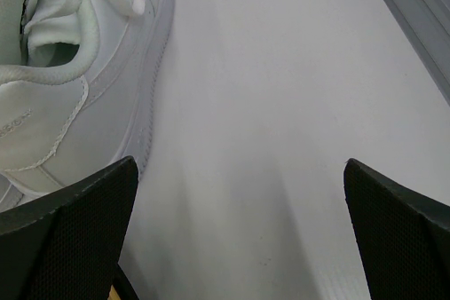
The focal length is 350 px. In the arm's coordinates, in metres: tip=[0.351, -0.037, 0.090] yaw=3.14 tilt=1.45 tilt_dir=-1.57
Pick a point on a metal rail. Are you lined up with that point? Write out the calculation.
Metal rail: at (440, 29)
Where the gripper would land if lowered vertically: (244, 220)
Gap right in the picture ≈ 0.181 m
Gap up in the picture ≈ 0.183 m
Picture right, in the arm's axes = (cos(yaw), sin(yaw)) = (cos(3.14), sin(3.14)) = (-1.000, 0.002)
Picture up, in the arm's axes = (-sin(yaw), cos(yaw)) = (-0.002, -1.000)
Move = gap right · picture right + gap up · picture up = 0.181 · (-1.000, 0.002) + 0.183 · (-0.002, -1.000) = (-0.181, -0.183) m
New position = tip + move = (0.351, -0.037) + (-0.181, -0.183) = (0.170, -0.220) m
Distance to move = √((-0.181)² + (-0.183)²) = 0.257 m
Lined up (within 0.02 m)? 0.257 ≥ 0.02, so no
